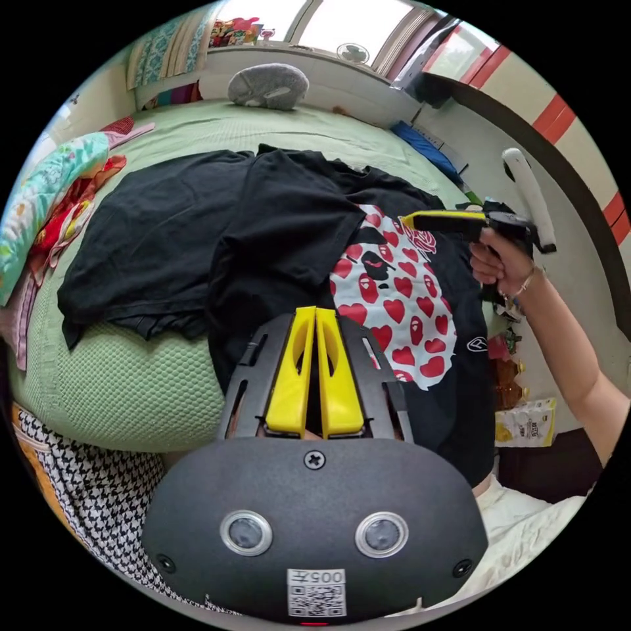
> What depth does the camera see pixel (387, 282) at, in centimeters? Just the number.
31.7
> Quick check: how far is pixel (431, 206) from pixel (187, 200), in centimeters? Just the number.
66.9
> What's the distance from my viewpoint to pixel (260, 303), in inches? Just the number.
9.2
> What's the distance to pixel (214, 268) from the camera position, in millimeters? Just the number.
204
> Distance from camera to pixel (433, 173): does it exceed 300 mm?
yep
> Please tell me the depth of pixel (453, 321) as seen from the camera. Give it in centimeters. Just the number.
34.4
